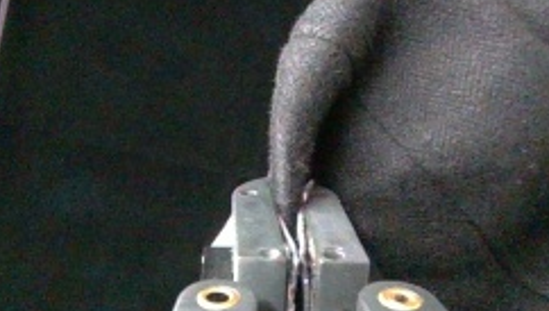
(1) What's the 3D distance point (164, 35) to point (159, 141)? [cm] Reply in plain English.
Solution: About 25.9 cm.
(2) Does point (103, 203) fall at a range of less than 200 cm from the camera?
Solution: yes
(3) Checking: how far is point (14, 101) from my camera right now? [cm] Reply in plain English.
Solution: About 105.7 cm.
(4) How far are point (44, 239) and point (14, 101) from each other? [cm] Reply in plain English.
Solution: That's roughly 33.6 cm.
